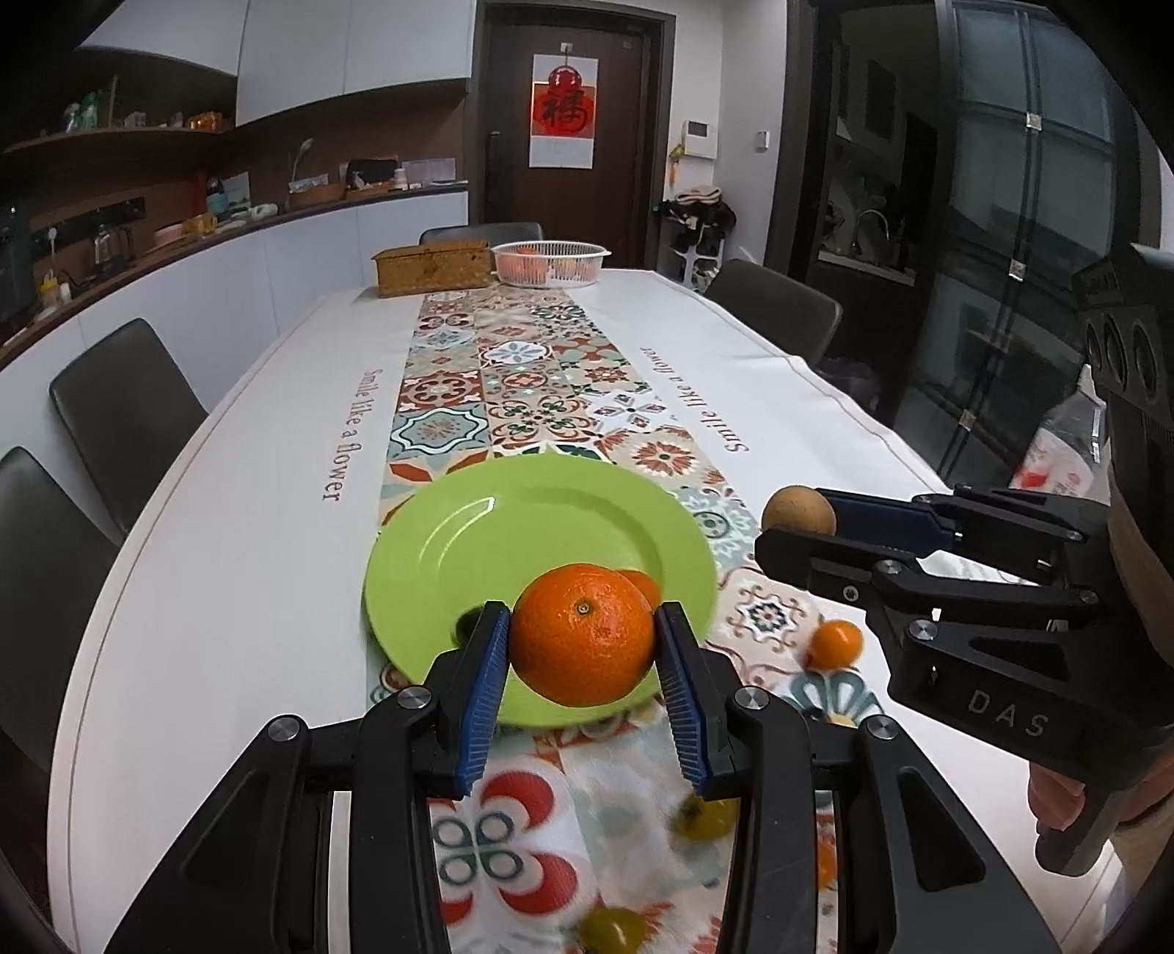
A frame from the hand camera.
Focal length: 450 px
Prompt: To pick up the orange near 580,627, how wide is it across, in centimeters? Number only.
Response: 3.6

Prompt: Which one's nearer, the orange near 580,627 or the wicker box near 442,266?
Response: orange

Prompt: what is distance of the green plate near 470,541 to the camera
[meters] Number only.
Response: 0.299

